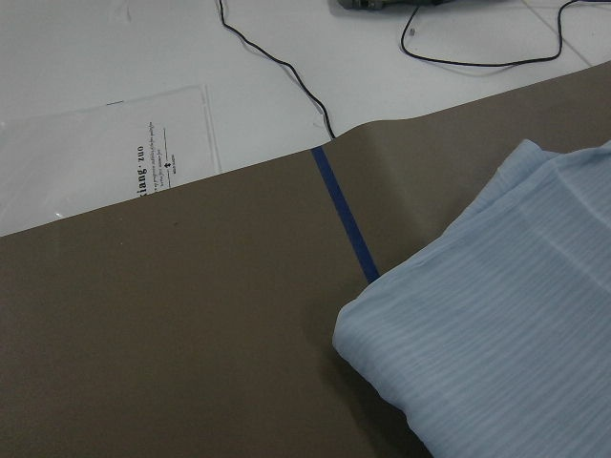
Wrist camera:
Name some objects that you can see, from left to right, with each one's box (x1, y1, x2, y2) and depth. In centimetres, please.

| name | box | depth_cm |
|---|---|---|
| clear plastic bag | [0, 87, 220, 236] | 54.6 |
| light blue folded cloth | [333, 141, 611, 458] | 29.4 |

